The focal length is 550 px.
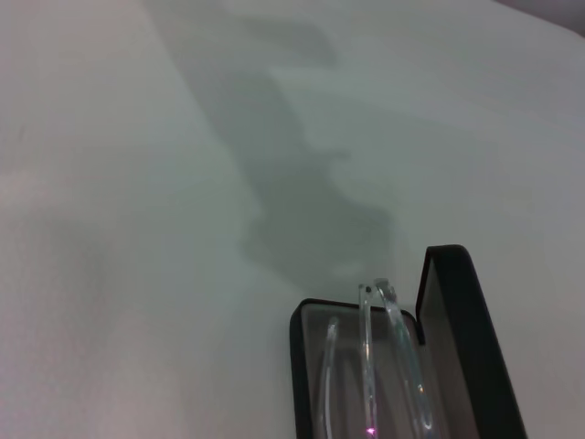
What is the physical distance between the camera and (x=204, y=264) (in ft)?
0.931

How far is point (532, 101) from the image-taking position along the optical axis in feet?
1.634

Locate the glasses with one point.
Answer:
[367, 340]

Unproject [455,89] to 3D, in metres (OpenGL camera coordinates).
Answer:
(0.133, 0.111, -0.471)

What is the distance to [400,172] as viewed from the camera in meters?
0.380

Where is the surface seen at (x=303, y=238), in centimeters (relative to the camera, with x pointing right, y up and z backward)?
(0.3, -1.0, -31.6)

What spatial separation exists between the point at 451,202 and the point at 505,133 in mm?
114

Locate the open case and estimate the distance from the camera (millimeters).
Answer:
[457,320], 218 millimeters

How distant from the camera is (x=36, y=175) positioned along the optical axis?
28.2 cm

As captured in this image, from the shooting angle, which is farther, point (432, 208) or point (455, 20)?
point (455, 20)

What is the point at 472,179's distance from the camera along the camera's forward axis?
401 millimetres

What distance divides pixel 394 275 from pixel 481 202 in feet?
0.356

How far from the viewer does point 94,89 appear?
333 millimetres

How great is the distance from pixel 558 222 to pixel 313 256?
0.665ft

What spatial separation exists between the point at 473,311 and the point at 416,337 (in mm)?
59

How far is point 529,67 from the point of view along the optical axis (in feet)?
1.763

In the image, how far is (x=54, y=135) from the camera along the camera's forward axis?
30.1 cm

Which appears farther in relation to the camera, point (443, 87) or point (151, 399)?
point (443, 87)

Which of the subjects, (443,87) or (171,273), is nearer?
(171,273)
